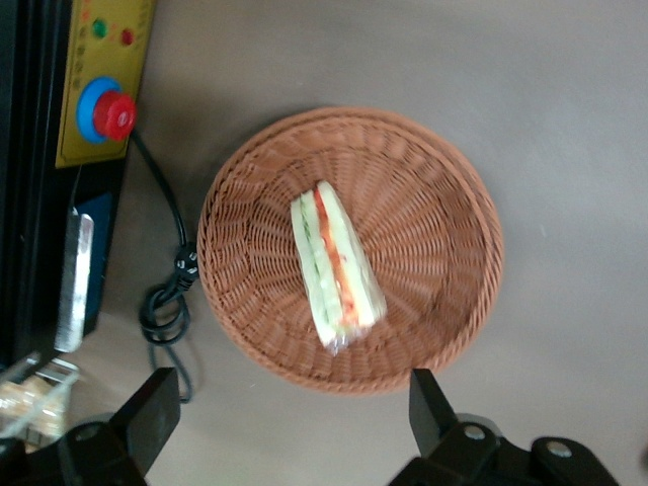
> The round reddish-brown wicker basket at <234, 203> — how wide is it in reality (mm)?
About 287 millimeters
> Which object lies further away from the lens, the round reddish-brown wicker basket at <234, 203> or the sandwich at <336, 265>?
The round reddish-brown wicker basket
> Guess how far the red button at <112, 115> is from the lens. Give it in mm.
About 329 millimeters
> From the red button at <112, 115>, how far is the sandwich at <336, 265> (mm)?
About 227 millimeters
